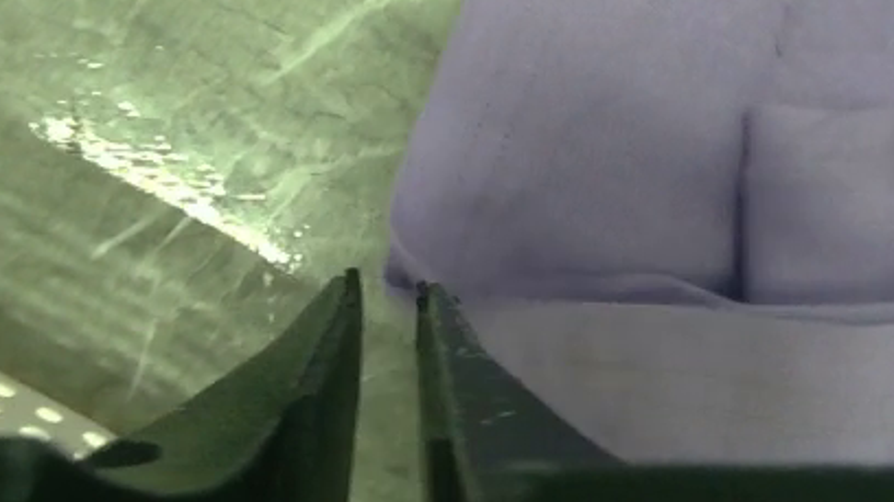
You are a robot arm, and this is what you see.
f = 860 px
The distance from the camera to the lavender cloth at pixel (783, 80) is 18.5 centimetres.
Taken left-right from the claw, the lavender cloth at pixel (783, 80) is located 8.3 centimetres right.
